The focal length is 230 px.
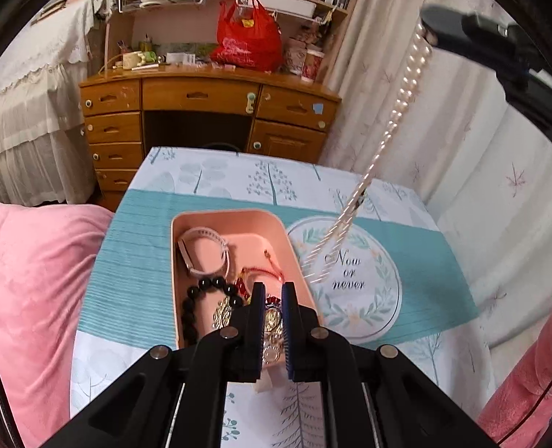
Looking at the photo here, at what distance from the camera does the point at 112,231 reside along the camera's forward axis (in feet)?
0.808

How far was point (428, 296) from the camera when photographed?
30.2 centimetres

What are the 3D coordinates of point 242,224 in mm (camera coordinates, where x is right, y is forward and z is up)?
(-43, 283, -1)

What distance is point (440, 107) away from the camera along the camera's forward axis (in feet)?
1.438

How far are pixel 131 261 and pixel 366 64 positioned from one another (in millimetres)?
962

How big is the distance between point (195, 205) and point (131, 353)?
0.219 metres

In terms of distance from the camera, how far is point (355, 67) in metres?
0.736

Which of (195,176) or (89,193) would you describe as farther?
(89,193)

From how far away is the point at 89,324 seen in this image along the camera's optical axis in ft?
0.532

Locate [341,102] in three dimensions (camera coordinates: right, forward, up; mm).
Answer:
(286, 849, 530)

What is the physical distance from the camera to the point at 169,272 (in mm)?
236

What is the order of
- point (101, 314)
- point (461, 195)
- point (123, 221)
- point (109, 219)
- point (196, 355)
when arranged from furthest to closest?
1. point (109, 219)
2. point (461, 195)
3. point (123, 221)
4. point (101, 314)
5. point (196, 355)

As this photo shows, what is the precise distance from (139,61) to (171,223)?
0.980 metres

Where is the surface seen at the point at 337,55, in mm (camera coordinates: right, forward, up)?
(305, 846, 830)

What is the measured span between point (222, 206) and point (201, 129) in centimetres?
76.3

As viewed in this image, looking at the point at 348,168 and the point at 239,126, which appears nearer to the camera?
the point at 348,168

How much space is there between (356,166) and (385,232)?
1.412 ft

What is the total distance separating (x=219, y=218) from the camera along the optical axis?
263mm

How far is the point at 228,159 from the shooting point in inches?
16.25

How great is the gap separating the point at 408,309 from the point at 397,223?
0.194 m

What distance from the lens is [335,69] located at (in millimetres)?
881

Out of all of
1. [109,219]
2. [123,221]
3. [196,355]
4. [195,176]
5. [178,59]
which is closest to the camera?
[196,355]
